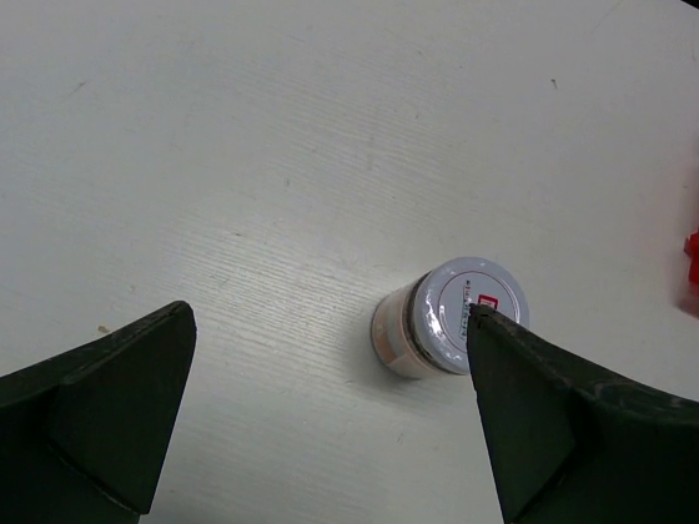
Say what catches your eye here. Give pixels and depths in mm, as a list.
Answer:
- silver-lidded jar (448, 320): 247 mm

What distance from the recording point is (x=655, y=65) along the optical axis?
18.30 inches

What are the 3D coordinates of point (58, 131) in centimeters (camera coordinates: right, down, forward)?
(-19.2, -8.6, 31.8)

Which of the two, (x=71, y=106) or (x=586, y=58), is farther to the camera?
(x=586, y=58)

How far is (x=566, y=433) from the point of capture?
0.081m

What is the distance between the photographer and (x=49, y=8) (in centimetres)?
33.8

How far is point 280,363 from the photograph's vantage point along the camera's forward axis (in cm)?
31.5

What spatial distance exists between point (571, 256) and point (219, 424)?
0.950ft

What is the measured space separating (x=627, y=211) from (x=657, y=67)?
164 millimetres

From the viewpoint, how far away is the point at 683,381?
38.3 centimetres

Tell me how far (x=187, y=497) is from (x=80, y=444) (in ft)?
0.745

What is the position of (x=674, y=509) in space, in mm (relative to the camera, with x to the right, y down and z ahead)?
(39, 30, 58)

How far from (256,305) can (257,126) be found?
0.426 feet

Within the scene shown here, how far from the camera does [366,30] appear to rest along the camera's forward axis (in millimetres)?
396

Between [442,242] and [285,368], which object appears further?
[442,242]

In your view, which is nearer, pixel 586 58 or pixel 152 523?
pixel 152 523

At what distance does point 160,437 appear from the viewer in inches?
4.86

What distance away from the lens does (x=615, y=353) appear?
0.375m
